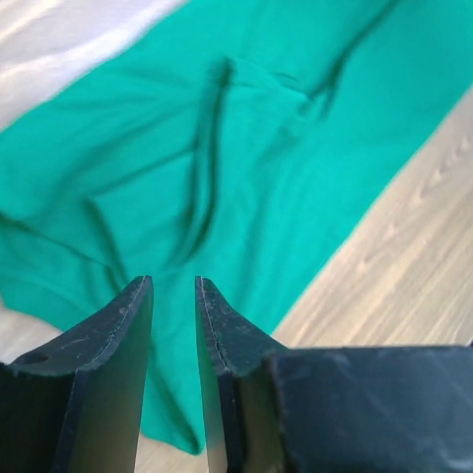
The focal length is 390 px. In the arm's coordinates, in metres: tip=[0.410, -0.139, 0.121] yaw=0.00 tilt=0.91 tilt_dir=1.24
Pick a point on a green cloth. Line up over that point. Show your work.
Green cloth: at (221, 153)
Spot straight below the gripper: (120, 262)
Gap right in the image ≈ 0.072 m
Gap up in the image ≈ 0.071 m
Image right, in the arm's axes = (cos(yaw), sin(yaw)) = (cos(0.00), sin(0.00)) = (1.000, 0.000)
Image up, in the arm's axes = (-sin(yaw), cos(yaw)) = (0.000, 1.000)
Move = gap right × image right + gap up × image up = 0.072 × (1.000, 0.000) + 0.071 × (0.000, 1.000) = (0.072, 0.071) m
Goal = tip + move = (0.410, -0.139) + (0.072, 0.071) = (0.482, -0.068) m
Length of the move = √(0.072² + 0.071²) = 0.101 m
Lined up to begin with (within 0.02 m)? 0.101 ≥ 0.02, so no
